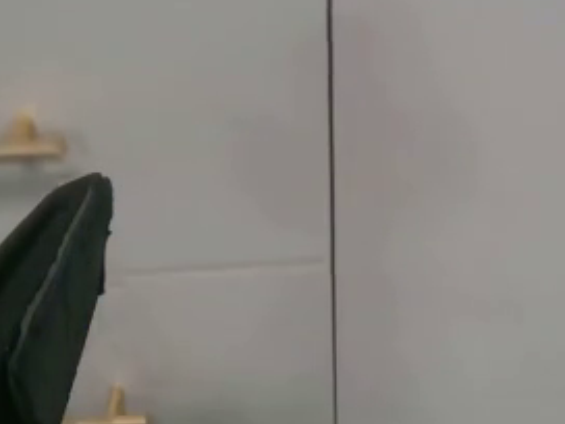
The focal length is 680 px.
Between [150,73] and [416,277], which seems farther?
[416,277]

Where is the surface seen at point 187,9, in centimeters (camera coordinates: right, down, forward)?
(-4.1, -8.9, 30.0)

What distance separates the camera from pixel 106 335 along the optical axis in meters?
0.455

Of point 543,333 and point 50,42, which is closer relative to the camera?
point 50,42

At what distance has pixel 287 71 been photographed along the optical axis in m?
0.326

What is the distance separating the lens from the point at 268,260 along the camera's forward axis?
41.5 centimetres

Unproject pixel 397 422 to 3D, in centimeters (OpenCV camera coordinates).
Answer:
(9.6, 17.5, 55.5)

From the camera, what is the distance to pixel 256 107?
0.340 meters

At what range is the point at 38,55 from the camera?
31.3cm

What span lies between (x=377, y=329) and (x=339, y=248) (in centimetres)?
8.7

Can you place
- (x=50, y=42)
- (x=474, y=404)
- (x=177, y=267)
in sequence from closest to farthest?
(x=50, y=42), (x=177, y=267), (x=474, y=404)

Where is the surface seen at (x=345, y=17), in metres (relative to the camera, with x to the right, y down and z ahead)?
(0.029, -0.089, 0.308)

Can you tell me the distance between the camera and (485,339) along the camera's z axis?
48.5 centimetres

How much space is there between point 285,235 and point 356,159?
0.067 m

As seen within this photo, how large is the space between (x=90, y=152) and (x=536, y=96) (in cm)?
23.3

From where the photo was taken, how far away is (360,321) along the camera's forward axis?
0.462 m

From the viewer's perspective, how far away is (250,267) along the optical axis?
41.9 centimetres

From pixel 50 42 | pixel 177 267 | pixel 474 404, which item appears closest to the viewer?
pixel 50 42

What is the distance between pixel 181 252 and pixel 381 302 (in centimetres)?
13.8

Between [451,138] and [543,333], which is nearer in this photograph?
[451,138]

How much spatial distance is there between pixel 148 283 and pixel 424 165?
18.3cm

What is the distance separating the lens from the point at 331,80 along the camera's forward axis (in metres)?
0.333

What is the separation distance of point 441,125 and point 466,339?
0.642 feet
